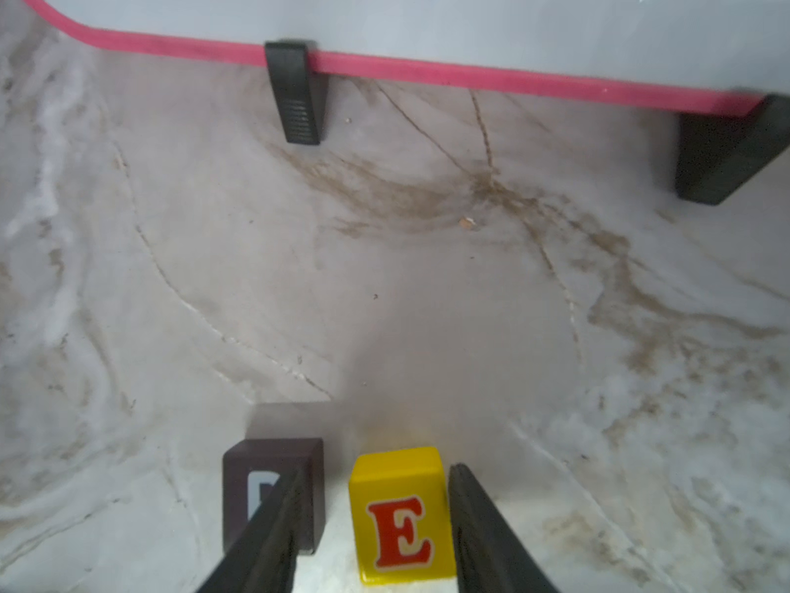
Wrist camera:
- teleop check: sideways distance from claw to the block at (398, 480)? Tell me briefly.
- 6 mm to the right.
